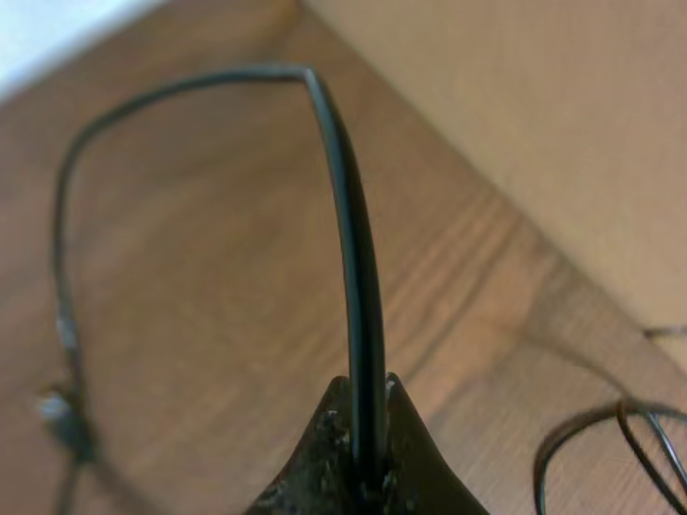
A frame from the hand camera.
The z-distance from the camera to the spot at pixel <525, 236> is 32.5 centimetres.
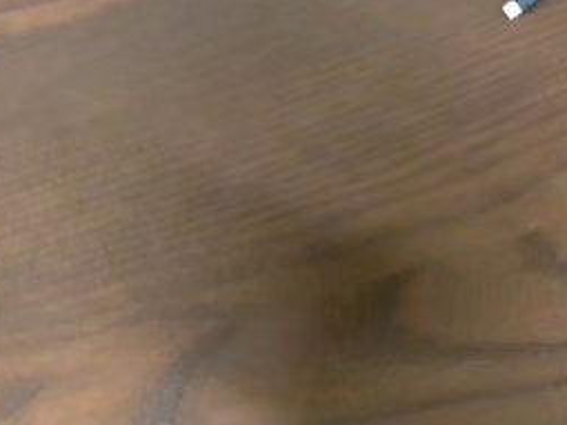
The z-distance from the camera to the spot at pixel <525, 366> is 28.6 centimetres.
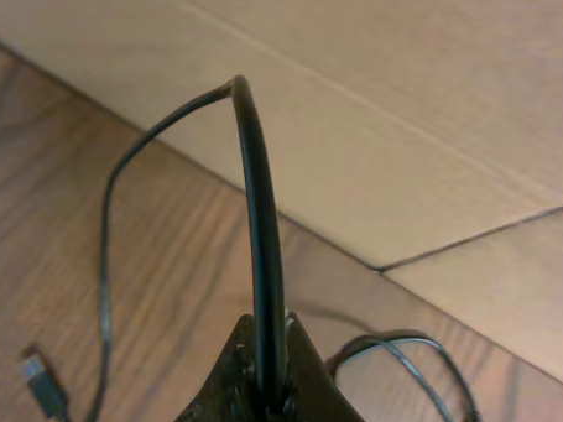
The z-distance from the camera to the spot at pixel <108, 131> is 31.8 centimetres.
